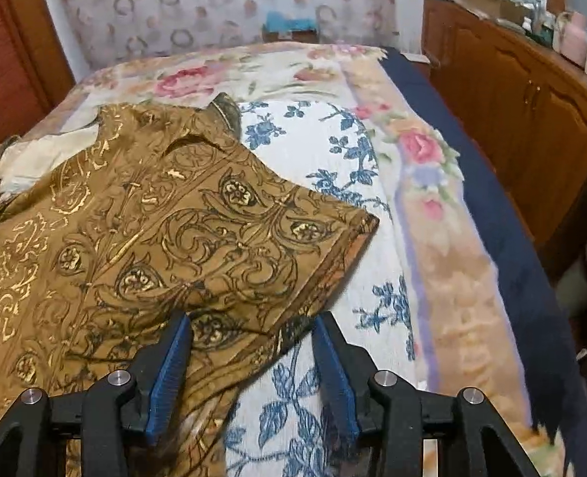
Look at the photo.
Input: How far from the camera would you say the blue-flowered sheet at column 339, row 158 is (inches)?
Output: 8.0 in
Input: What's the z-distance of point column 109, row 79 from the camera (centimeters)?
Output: 102.8 cm
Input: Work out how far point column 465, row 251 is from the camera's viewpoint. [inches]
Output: 18.4 in
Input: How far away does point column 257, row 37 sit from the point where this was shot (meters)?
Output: 1.637 m
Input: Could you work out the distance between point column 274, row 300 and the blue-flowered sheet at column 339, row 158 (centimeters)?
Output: 12.1 cm
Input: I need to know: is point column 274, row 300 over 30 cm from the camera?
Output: No
